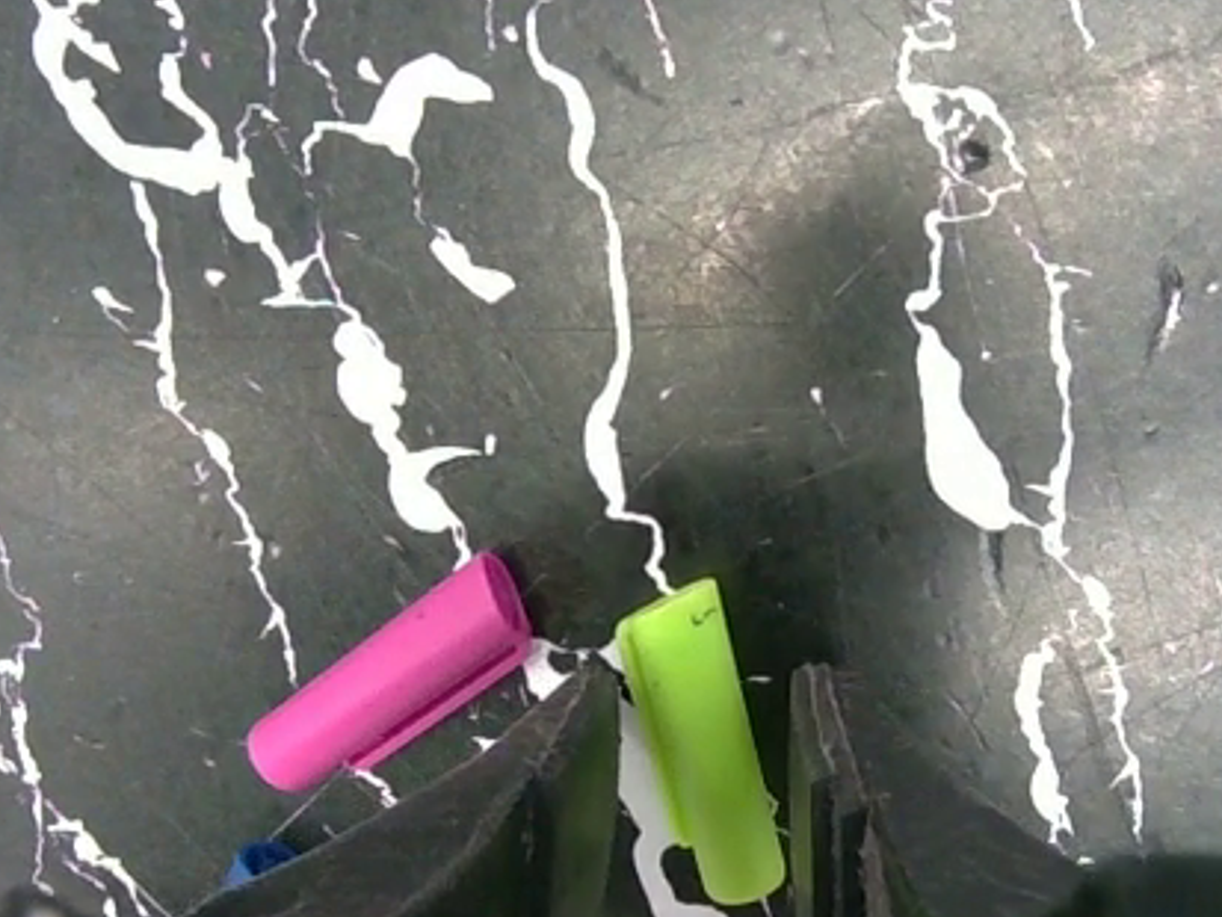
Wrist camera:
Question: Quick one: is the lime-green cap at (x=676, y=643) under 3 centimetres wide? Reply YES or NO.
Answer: YES

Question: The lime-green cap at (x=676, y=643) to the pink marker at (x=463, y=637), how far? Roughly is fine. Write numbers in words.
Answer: Three centimetres

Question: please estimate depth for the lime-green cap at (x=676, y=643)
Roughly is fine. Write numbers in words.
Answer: Fourteen centimetres

